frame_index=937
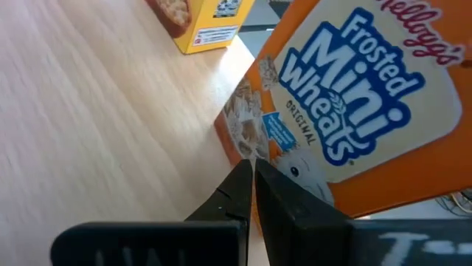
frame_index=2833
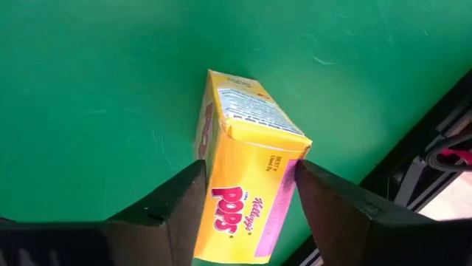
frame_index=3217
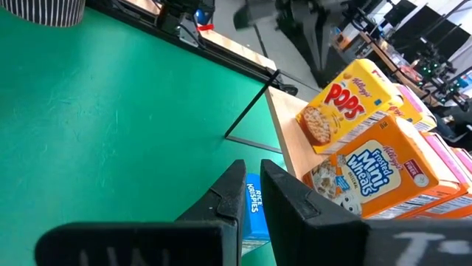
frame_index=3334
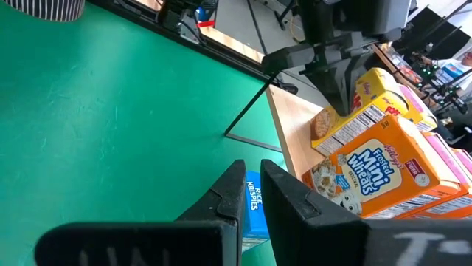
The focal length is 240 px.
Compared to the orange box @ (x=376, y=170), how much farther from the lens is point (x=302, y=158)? 4.0 inches
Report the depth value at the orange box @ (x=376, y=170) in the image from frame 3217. 8.6 inches
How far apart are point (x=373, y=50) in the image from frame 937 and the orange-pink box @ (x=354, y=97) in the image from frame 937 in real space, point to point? 0.6 inches
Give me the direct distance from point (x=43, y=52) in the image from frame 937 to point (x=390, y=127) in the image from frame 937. 6.2 inches
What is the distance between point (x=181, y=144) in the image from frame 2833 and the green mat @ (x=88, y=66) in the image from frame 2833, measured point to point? 3.9 inches
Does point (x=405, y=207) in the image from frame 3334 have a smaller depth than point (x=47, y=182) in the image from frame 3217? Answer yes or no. Yes
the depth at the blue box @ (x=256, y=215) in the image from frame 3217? 10.0 inches
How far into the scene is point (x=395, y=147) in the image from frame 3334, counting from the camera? 8.3 inches
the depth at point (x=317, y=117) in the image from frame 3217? 13.5 inches
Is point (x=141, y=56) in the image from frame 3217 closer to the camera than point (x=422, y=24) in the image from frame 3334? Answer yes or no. Yes
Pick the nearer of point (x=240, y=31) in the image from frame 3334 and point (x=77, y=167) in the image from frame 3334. Point (x=77, y=167) in the image from frame 3334
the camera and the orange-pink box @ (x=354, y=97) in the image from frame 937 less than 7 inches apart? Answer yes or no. Yes
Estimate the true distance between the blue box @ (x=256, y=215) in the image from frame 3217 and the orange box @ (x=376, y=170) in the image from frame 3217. 4.9 inches
